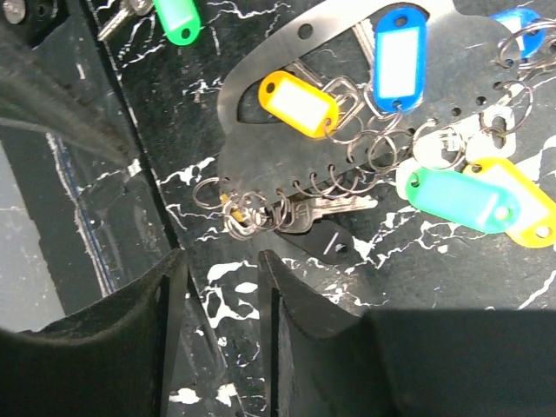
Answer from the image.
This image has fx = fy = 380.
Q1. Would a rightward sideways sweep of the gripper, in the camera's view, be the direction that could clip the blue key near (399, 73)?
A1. Yes

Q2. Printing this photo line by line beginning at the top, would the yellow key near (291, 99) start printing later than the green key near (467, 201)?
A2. No

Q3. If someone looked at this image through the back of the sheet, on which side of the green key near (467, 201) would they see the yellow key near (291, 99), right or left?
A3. Right

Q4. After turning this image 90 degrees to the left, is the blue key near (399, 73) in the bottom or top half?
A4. Top

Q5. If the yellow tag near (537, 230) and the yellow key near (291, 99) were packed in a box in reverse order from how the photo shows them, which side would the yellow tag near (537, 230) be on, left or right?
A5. Left

